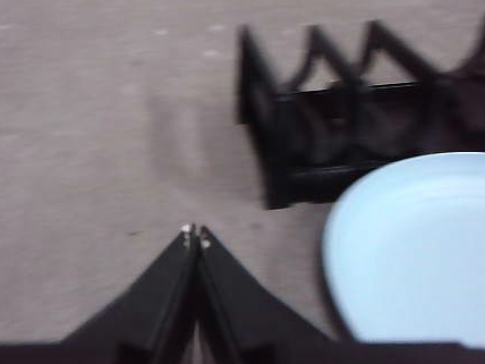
> How far does the arm still need to advance before the fingertips are even with the blue plate seen at (448, 263)? Round it.
Projected onto the approach axis, the distance from the fingertips to the blue plate seen at (448, 263) comes to 0.14 m.
> The blue plate seen at (448, 263) sideways from the fingers: how far? Round it.
The arm's lateral step to align the jaws with the blue plate seen at (448, 263) is 0.14 m to the right.
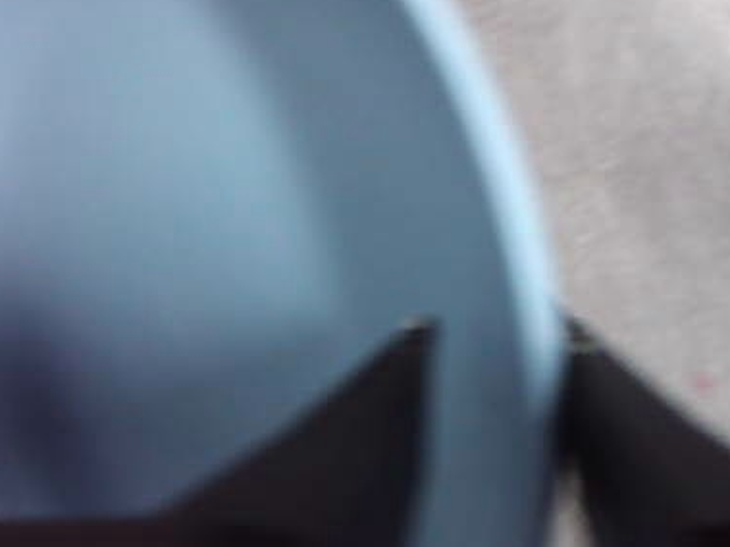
> How far does the arm still need to advance before the fingertips are even with the blue plate seen at (156, 193)? Round it.
Projected onto the approach axis, the distance from the fingertips to the blue plate seen at (156, 193) comes to 0.07 m.
> The blue plate seen at (156, 193) sideways from the fingers: how far? Round it.
The arm's lateral step to align the jaws with the blue plate seen at (156, 193) is 0.07 m to the left.
